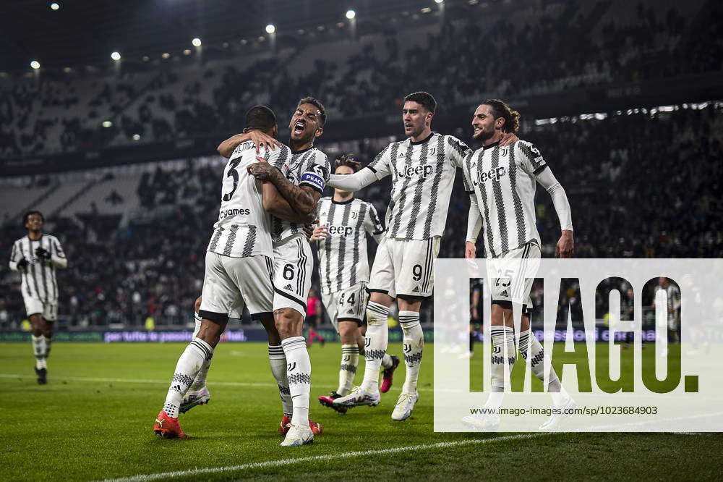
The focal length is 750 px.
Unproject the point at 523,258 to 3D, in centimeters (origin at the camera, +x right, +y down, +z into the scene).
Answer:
(133, 14, 613)

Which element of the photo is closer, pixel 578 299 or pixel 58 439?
pixel 58 439

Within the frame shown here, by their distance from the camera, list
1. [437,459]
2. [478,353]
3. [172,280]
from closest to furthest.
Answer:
1. [437,459]
2. [478,353]
3. [172,280]

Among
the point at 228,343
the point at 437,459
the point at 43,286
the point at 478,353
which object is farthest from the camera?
the point at 228,343

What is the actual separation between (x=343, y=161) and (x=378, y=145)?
2802 centimetres

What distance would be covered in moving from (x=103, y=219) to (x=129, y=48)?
964 cm

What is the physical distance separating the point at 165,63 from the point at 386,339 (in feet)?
134

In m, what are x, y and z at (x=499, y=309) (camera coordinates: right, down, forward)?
(1.14, 0.56, 6.14)

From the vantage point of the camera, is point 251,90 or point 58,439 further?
point 251,90

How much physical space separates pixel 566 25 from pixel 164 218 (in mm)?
22643

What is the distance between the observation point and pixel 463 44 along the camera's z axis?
114 ft

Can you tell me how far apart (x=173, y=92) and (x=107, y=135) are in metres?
4.51

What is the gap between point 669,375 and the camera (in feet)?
35.9

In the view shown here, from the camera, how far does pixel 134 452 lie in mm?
4988

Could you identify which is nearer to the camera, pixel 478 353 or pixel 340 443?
pixel 340 443

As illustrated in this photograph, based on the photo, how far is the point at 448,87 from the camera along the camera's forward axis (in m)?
33.0

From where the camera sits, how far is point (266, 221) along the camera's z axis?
18.5 feet

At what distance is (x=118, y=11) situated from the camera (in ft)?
116

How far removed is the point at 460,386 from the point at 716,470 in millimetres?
6081

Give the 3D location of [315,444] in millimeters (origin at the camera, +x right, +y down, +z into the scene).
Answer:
(-327, 1446, 5332)

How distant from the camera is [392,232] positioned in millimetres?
6996

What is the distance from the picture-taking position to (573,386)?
9.51 meters

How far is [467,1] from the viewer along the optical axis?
35.4 m
